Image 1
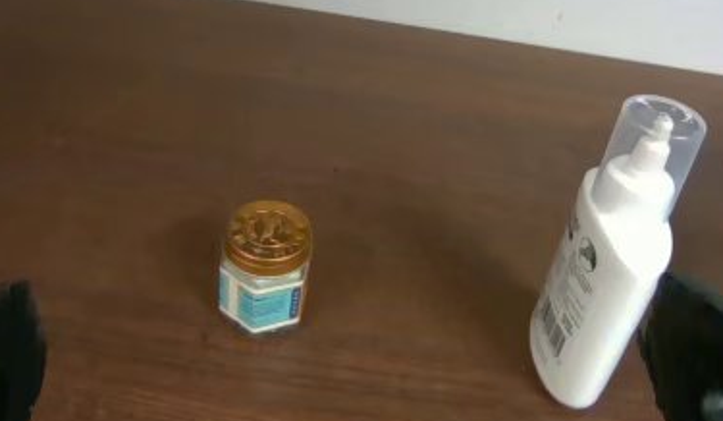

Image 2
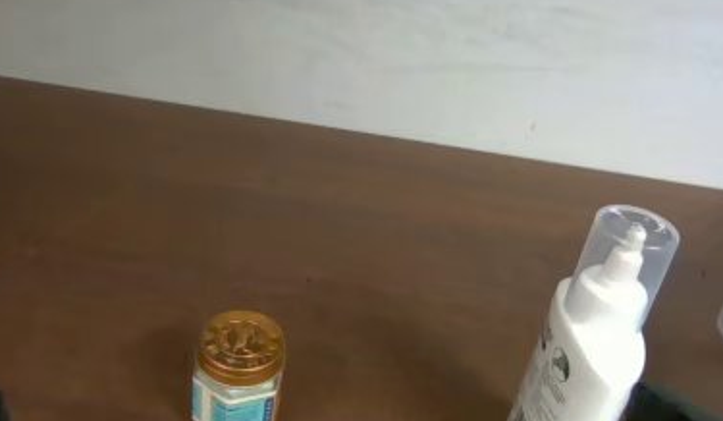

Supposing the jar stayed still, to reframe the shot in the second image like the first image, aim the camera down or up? down
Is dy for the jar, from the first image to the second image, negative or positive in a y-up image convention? negative
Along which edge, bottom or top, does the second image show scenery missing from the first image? top
